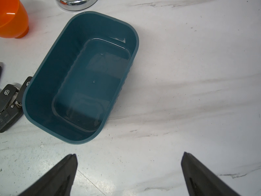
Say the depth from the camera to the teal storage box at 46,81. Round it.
23 cm

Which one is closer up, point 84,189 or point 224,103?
point 84,189

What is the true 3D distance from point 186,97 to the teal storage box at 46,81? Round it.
32 cm

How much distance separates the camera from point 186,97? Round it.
26 cm

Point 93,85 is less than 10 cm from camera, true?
no

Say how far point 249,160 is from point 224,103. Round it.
11 cm

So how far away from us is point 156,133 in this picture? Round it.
25 cm

